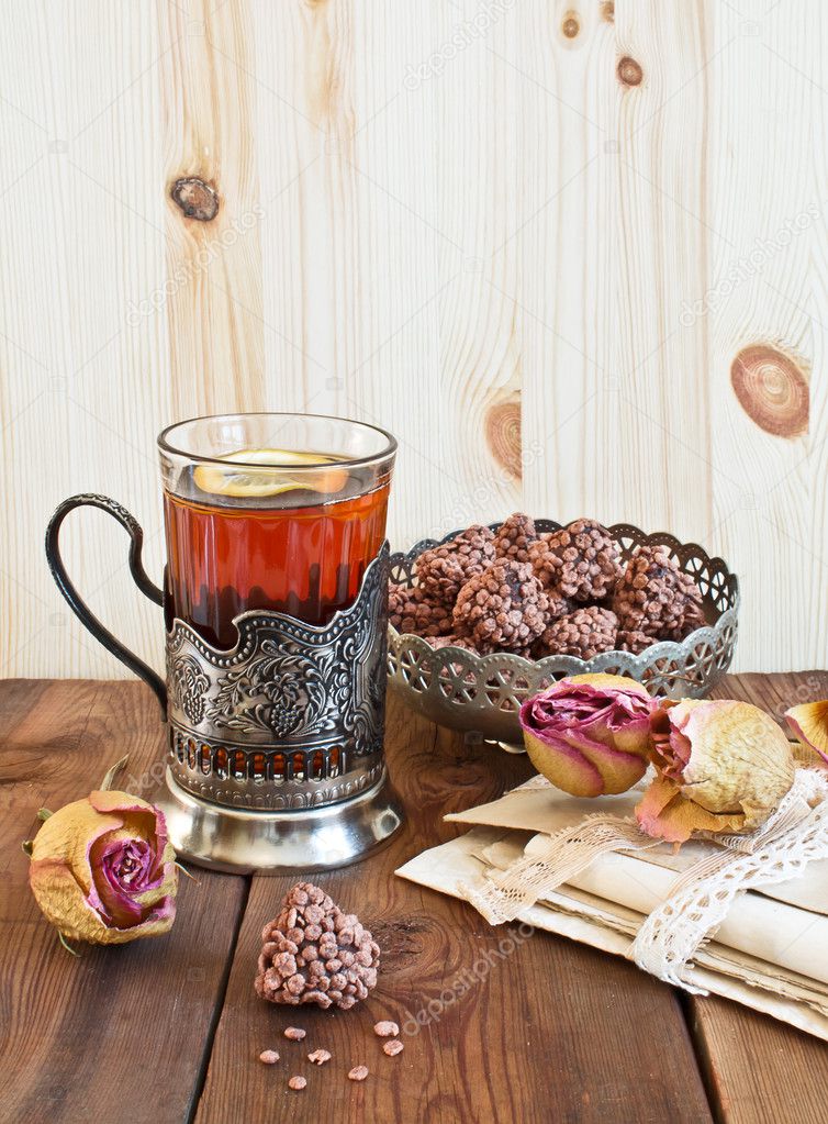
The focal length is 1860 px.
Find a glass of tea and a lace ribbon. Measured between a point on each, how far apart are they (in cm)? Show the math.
Glass of tea: at (269, 636), depth ≈ 53.7 cm
Lace ribbon: at (552, 865), depth ≈ 53.1 cm
Gap in the image plane ≈ 10.4 cm
Depth gap = 53.7 - 53.1 = 0.6 cm
Distance = sqrt(gap in the image plane^2 + depth gap^2) = sqrt(10.4^2 + 0.6^2) = 10.4 cm
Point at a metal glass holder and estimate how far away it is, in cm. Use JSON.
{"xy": [265, 726], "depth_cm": 54.5}
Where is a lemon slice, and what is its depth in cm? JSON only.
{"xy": [270, 474], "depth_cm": 52.8}
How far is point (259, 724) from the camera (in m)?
0.545
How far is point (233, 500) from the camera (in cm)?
53.2
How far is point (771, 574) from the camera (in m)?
0.761
